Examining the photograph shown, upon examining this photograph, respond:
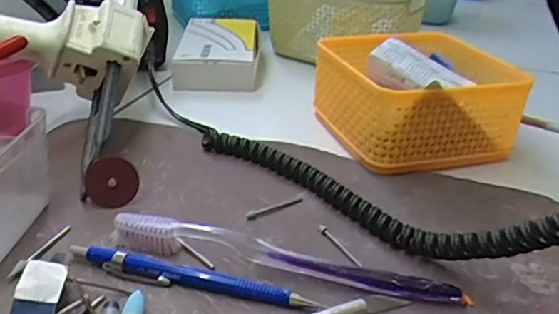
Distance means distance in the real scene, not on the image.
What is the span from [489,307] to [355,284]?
0.225ft

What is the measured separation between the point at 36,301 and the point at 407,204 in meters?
0.229

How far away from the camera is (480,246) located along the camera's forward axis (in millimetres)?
268

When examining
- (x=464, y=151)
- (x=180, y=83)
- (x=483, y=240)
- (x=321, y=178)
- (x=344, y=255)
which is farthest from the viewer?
(x=180, y=83)

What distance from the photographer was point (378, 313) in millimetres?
266

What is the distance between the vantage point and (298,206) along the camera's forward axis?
345 millimetres

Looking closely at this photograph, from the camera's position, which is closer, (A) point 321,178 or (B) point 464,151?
(A) point 321,178

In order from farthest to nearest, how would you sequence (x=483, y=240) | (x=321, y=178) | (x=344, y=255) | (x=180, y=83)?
1. (x=180, y=83)
2. (x=321, y=178)
3. (x=344, y=255)
4. (x=483, y=240)

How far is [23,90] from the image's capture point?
16.27 inches

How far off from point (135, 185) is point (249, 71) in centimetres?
20.3

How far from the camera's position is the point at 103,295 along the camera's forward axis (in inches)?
10.61

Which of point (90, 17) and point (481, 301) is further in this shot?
point (90, 17)

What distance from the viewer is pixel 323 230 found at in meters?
0.323

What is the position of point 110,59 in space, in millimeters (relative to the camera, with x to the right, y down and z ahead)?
(-123, -71, 389)

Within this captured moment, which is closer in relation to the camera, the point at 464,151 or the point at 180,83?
the point at 464,151

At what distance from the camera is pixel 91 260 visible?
286 mm

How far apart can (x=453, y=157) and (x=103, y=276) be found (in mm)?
255

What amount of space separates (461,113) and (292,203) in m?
0.136

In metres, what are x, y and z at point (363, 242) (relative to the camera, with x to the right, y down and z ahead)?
(0.050, 0.051, 0.319)

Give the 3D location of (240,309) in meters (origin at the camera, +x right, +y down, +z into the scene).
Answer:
(-0.019, 0.076, 0.265)

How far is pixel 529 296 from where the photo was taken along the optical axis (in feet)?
0.926

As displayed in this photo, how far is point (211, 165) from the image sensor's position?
0.390 m

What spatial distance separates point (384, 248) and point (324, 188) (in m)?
0.059
